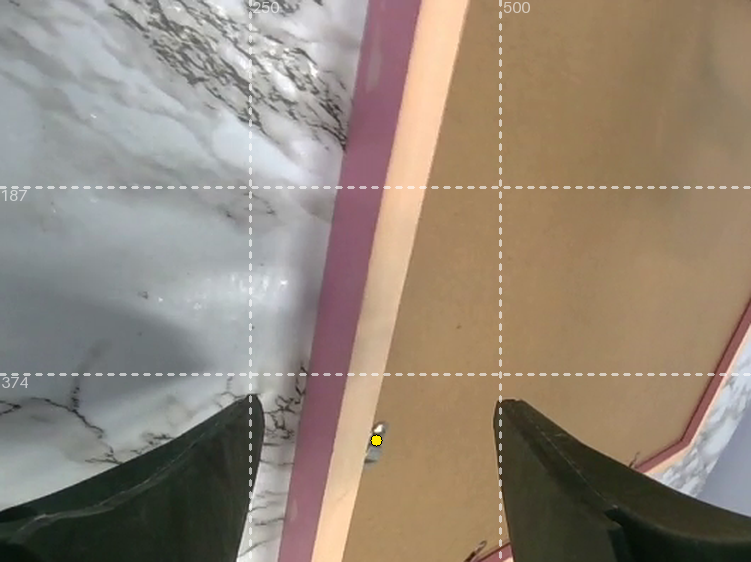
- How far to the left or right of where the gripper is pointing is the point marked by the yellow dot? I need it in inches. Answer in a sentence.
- The left/right displacement of the point marked by the yellow dot relative to the tool tip is 0.2 in to the left.
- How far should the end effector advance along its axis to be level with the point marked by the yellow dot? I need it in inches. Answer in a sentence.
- In the gripper's forward direction, the gap from the tips to the point marked by the yellow dot measures 0.9 in.
